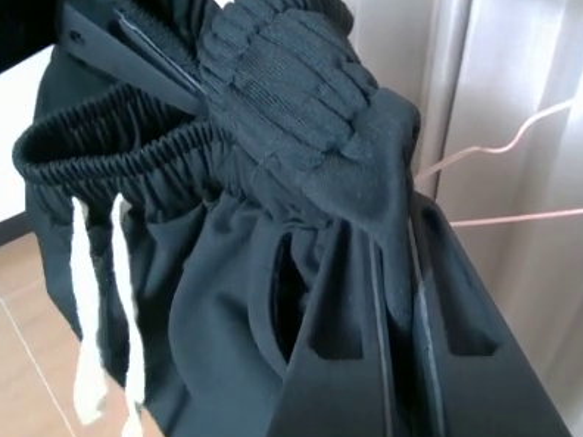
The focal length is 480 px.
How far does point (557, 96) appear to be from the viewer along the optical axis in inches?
27.11

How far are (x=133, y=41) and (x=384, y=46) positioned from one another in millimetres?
709

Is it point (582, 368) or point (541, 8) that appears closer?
point (541, 8)

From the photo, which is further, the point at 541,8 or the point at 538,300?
the point at 538,300

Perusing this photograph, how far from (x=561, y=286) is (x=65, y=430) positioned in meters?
1.301

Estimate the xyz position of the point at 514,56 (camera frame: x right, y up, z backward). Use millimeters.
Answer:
(354, 258, -720)

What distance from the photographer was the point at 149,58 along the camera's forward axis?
0.798 feet

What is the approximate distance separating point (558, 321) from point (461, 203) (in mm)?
332

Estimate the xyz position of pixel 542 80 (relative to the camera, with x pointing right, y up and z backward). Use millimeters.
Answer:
(402, 223, -720)

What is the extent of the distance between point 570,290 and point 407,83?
52.2cm

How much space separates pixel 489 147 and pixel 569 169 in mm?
160

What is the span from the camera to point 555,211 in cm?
76.5

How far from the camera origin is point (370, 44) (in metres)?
0.886

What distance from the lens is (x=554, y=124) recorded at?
0.704m

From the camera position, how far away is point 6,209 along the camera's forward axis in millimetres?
1893

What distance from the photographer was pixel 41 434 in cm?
132.4

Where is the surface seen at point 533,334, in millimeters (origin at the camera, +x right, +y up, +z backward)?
(529, -255, -975)

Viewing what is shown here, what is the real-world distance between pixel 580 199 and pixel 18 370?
5.112 feet

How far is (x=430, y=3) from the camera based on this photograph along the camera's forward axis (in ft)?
2.526

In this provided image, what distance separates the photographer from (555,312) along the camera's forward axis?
36.36 inches
